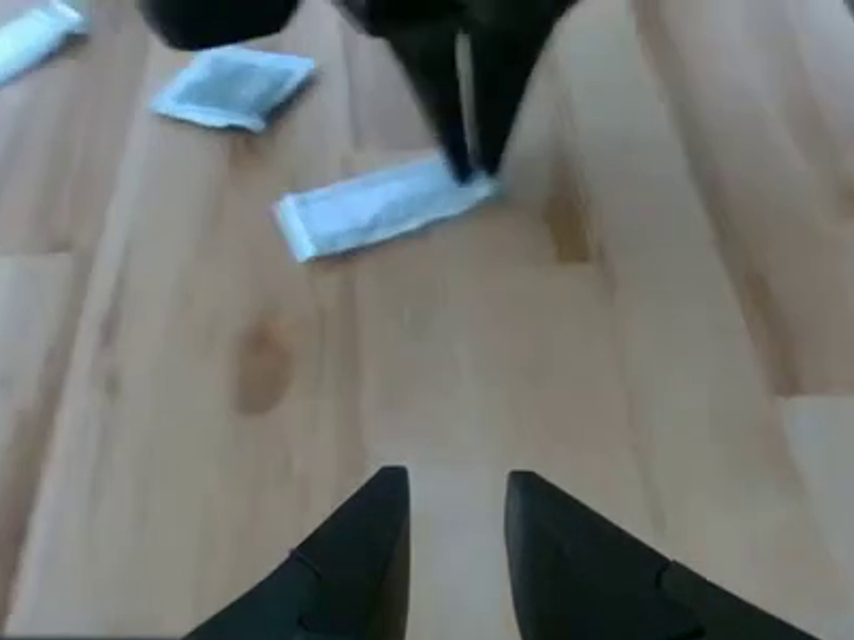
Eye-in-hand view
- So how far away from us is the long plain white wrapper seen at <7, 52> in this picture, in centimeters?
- About 32.5 cm.
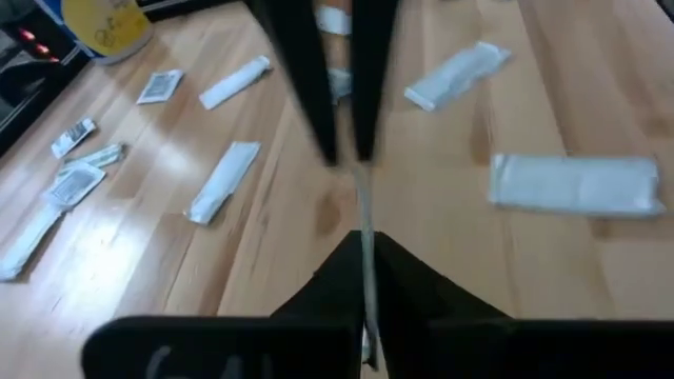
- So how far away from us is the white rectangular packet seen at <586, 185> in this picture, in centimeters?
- About 20.3 cm.
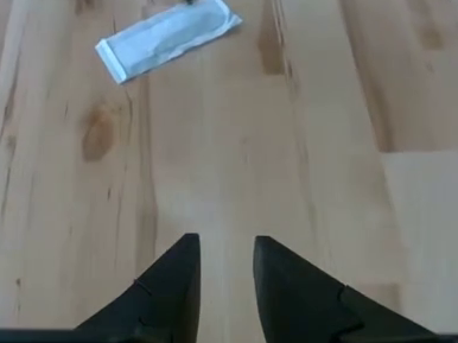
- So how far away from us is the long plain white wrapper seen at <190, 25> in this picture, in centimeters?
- About 25.2 cm.
